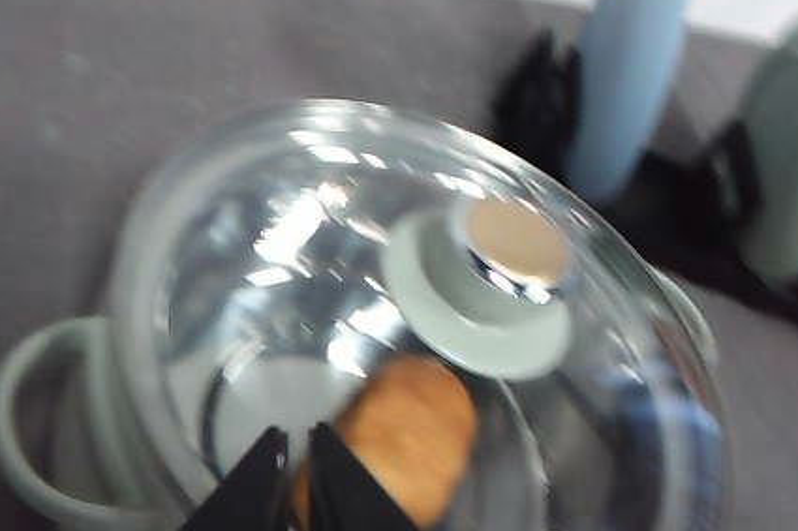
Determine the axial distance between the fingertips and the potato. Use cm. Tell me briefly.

Approximately 17.3 centimeters.

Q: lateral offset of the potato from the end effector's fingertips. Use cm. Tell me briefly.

About 4.1 centimeters to the right, I think.

